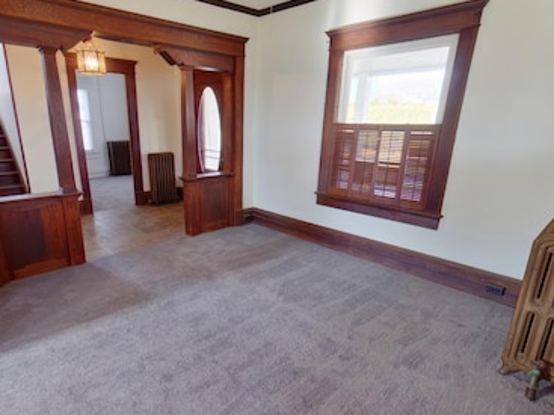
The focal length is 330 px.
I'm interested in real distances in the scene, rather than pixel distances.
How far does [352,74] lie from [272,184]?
1.60 m

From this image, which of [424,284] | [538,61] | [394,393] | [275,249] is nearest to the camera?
[394,393]

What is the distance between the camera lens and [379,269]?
352 cm

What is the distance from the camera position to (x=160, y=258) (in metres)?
3.42

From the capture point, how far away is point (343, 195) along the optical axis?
382 centimetres

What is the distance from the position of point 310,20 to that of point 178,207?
340cm

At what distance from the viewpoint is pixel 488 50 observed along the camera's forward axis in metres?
2.89

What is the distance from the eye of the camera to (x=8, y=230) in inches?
103

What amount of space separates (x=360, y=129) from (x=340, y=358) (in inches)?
90.5

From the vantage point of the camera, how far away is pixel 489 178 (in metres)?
2.99

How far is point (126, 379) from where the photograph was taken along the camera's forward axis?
174 cm

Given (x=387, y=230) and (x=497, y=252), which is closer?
(x=497, y=252)

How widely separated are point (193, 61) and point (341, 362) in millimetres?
3385

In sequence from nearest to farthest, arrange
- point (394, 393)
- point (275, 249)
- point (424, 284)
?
point (394, 393)
point (424, 284)
point (275, 249)

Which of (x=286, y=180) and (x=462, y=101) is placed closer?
(x=462, y=101)

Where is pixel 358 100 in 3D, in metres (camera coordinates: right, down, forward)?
(0.83, -1.15, 3.90)

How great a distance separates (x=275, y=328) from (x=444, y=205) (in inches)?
75.4

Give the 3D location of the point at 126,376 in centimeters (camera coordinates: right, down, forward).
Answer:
(-88, 98, 176)

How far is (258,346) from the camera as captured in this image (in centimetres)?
215

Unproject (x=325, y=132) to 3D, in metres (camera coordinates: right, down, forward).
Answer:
(0.48, -0.81, 3.85)

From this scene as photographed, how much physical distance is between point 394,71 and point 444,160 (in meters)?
1.53

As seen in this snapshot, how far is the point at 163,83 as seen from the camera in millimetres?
5818

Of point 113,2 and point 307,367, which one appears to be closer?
point 307,367
